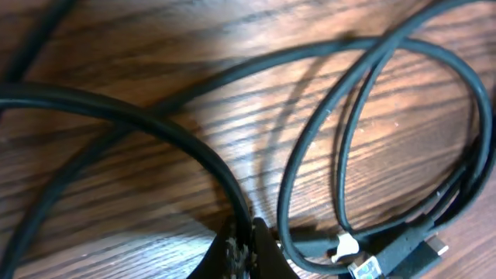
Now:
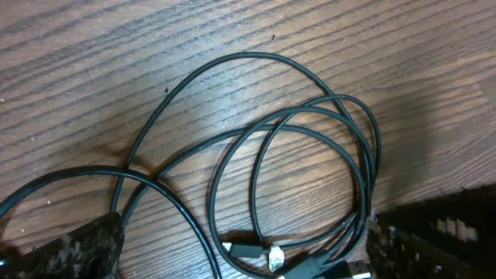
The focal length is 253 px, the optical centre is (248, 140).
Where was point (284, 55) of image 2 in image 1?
out of view
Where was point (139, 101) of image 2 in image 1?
out of view
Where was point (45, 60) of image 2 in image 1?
out of view
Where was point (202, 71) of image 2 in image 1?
out of view
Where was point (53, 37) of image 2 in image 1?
out of view
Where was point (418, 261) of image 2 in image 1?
on the gripper
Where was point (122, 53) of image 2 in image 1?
out of view
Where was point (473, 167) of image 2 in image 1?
out of view
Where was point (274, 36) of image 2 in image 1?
out of view
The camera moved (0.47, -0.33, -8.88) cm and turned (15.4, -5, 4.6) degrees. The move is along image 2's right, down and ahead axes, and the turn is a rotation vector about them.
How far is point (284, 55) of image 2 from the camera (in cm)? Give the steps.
Same point in image 1: out of view, so can't triangulate
Depth ≈ 16.8 cm
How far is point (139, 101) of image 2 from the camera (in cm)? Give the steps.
Same point in image 1: out of view, so can't triangulate
Depth ≈ 14.7 cm
